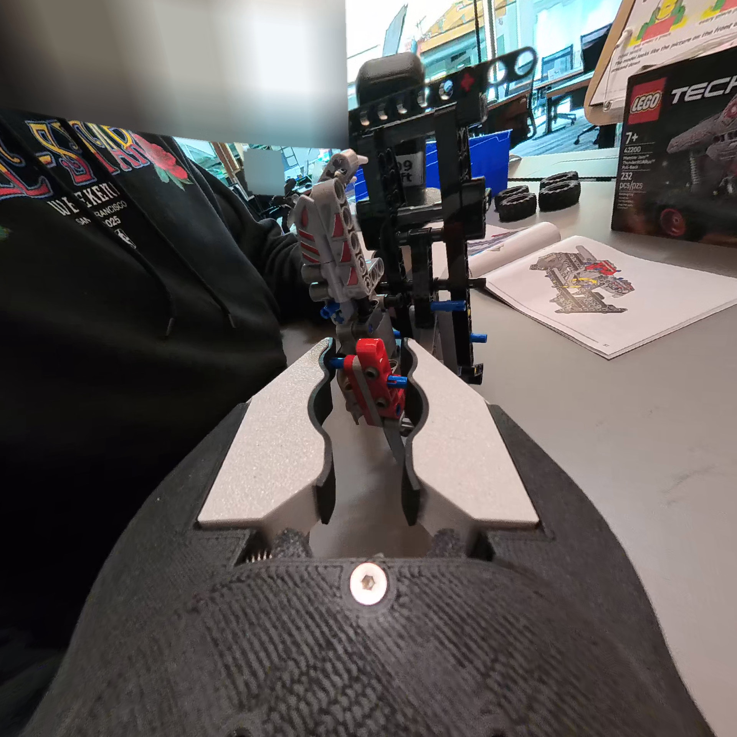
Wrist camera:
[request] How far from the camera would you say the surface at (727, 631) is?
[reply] 4.3 in
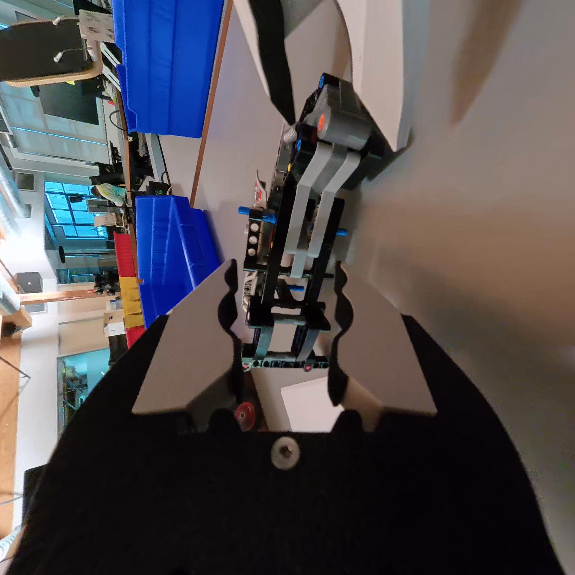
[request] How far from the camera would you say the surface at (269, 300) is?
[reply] 6.3 in
